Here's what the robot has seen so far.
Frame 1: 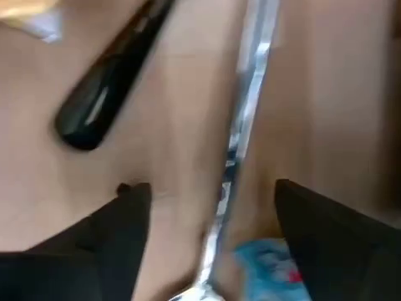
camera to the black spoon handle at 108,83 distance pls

Around 9.4 cm

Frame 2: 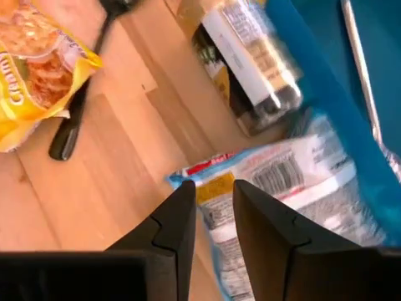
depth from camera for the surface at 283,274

Around 7.1 cm

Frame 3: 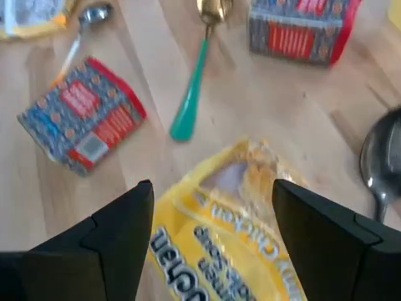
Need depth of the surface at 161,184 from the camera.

Around 22.4 cm

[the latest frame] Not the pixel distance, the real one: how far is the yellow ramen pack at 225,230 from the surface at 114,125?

Around 12.4 cm

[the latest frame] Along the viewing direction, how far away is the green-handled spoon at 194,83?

Around 25.9 cm

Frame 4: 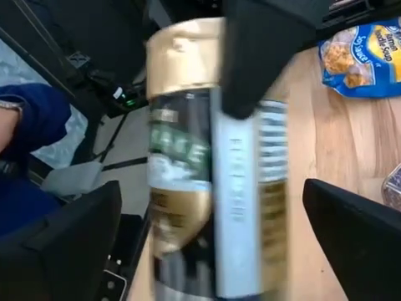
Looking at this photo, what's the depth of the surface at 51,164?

Around 212.0 cm

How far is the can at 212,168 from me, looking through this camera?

Around 8.8 cm

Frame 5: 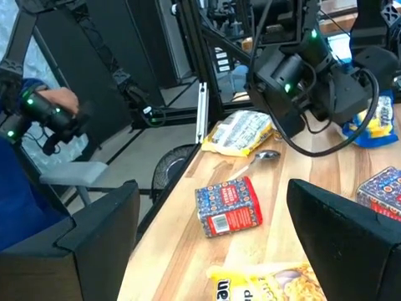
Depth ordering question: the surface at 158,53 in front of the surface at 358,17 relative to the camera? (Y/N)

N

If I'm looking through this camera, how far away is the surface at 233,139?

Around 54.6 cm

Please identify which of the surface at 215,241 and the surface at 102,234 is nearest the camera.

The surface at 102,234

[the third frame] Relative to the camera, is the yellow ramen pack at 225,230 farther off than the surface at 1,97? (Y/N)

N

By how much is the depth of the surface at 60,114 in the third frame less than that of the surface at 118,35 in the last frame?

297.1 cm

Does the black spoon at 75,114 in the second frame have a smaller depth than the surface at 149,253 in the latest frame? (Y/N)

Y

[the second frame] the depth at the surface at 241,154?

Around 19.0 cm

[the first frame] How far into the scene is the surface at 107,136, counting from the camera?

Around 10.0 cm

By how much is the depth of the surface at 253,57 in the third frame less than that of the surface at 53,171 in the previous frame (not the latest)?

63.2 cm

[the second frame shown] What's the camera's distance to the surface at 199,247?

Around 22.0 cm

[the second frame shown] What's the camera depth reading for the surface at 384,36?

Around 24.5 cm

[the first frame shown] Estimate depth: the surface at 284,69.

Around 10.3 cm

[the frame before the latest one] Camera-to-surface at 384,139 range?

Around 30.0 cm

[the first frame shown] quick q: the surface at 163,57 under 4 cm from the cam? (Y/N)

N

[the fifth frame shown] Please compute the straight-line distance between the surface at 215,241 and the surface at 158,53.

Around 358.3 cm

